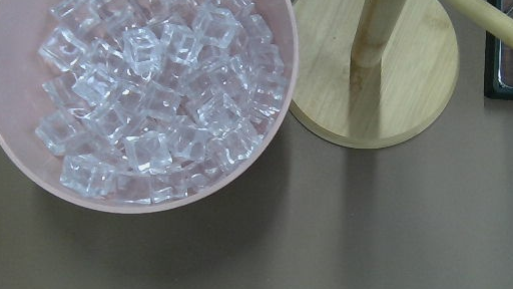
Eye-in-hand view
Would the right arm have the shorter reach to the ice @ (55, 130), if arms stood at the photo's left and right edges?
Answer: No
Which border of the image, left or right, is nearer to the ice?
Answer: Left
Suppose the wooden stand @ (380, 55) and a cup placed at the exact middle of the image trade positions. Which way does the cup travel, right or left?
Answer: Right
